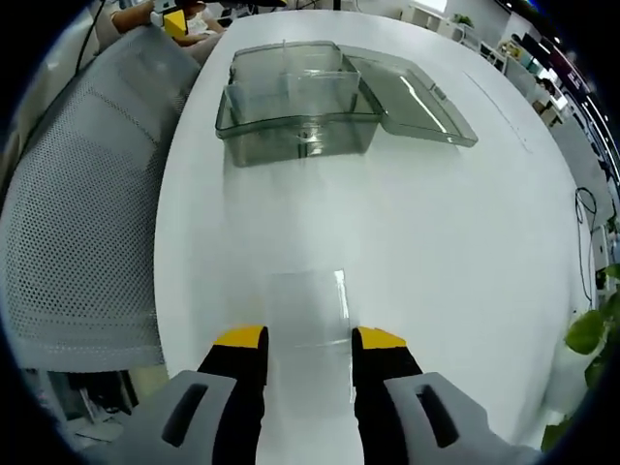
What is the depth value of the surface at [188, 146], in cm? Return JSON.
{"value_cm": 16.6}

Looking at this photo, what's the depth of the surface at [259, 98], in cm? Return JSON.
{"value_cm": 13.9}

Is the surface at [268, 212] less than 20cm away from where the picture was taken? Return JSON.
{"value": true}

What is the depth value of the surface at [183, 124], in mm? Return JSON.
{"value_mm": 178}

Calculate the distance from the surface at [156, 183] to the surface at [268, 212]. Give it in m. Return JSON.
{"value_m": 0.162}

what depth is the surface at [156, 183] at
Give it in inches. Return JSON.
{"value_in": 7.3}

